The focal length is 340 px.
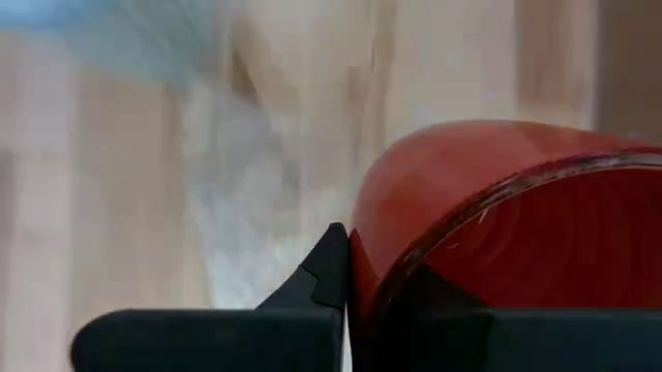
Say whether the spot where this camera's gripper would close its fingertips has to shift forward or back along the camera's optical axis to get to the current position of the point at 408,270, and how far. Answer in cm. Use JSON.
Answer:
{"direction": "back", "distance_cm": 4.2}

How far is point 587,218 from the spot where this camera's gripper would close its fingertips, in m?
0.080

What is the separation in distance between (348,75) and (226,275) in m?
0.139

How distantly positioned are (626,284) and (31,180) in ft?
0.913

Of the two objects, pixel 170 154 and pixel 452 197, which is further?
pixel 170 154

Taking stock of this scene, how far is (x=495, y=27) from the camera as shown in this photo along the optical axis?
0.695 ft

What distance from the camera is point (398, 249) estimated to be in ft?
0.228

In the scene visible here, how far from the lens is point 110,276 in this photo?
0.625ft

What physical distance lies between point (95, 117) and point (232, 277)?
4.72 inches

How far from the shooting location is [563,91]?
0.216 m

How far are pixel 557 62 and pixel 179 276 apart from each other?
27.1 centimetres

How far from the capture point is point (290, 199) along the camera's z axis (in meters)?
0.200

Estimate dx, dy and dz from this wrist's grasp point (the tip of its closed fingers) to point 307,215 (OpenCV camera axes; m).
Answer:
(-0.024, -0.002, 0.092)

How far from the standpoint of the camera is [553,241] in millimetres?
125

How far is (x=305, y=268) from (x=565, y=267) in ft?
0.340

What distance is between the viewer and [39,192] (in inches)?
7.33

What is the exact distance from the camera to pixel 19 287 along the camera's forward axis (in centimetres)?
18.6

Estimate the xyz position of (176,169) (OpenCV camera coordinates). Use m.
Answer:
(-0.089, -0.010, 0.193)

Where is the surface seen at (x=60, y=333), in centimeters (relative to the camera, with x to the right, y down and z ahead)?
(-15.3, 8.3, 18.8)

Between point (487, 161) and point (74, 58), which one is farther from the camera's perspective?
point (74, 58)

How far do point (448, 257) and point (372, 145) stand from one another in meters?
0.091

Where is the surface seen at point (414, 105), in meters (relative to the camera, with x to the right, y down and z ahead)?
(0.052, -0.050, 0.207)

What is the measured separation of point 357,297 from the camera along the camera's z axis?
7.7 centimetres

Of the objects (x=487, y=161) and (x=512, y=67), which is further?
(x=512, y=67)

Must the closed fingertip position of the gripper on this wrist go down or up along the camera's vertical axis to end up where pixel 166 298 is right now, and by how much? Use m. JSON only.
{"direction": "down", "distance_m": 0.046}
